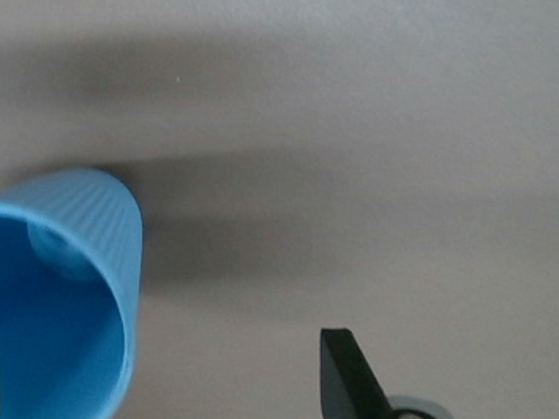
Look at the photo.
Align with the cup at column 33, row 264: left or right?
left

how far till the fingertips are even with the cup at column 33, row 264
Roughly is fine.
12 centimeters

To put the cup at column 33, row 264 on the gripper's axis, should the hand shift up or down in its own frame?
down

